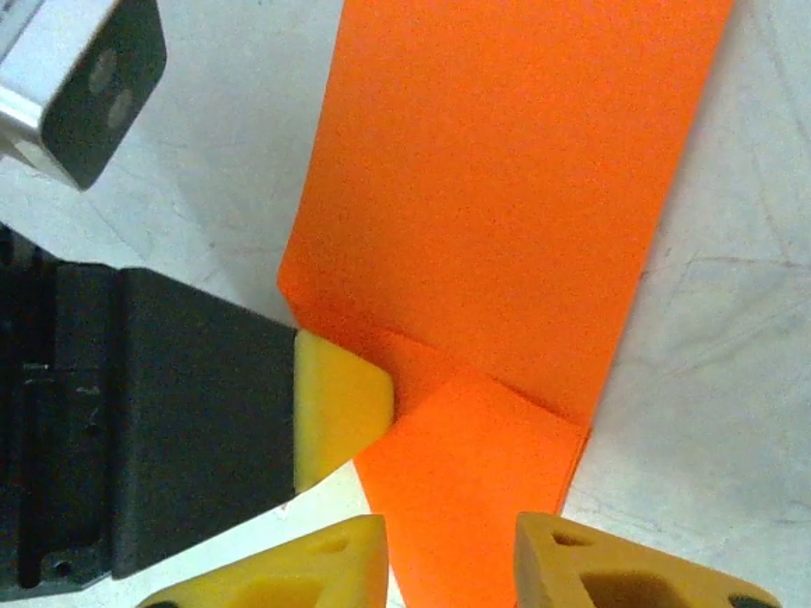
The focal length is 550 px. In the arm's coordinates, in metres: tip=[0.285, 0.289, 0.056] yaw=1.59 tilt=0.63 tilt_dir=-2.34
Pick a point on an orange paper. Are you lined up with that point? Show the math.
Orange paper: pixel (501, 139)
Where the gripper would land if it went straight down: (534, 477)
Offset right in the image: about -0.006 m
Offset up in the image: about 0.080 m
Image right, in the arm's axes = (cos(yaw), sin(yaw)) = (cos(1.59), sin(1.59)) = (-0.019, 1.000)
Image up, in the arm's axes = (-sin(yaw), cos(yaw)) = (-1.000, -0.019)
Move = offset right * image right + offset up * image up = -0.006 * (-0.019, 1.000) + 0.080 * (-1.000, -0.019) = (-0.080, -0.008) m
Target = tip + move = (0.285, 0.289) + (-0.080, -0.008) = (0.205, 0.281) m
Distance to move = sqrt((-0.080)^2 + (-0.008)^2) = 0.080 m
Lined up (within 0.02 m)? 0.080 >= 0.02, so no
